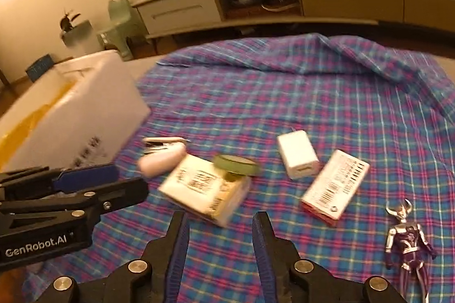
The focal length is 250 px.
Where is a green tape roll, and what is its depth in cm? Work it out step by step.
Position in the image: (234, 164)
Opposite edges: (213, 159), (259, 171)
Size in the image = √((259 − 213)² + (171 − 159)²) = 48 px
Real size ≈ 4.6 cm
Distance = focal length × real size ÷ size in the image = 250 × 4.6 ÷ 48 = 24.0 cm
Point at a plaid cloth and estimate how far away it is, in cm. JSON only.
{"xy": [382, 105], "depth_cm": 26.8}
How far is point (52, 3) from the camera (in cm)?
200.4
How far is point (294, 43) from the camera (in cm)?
35.6
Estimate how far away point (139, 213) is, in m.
0.267
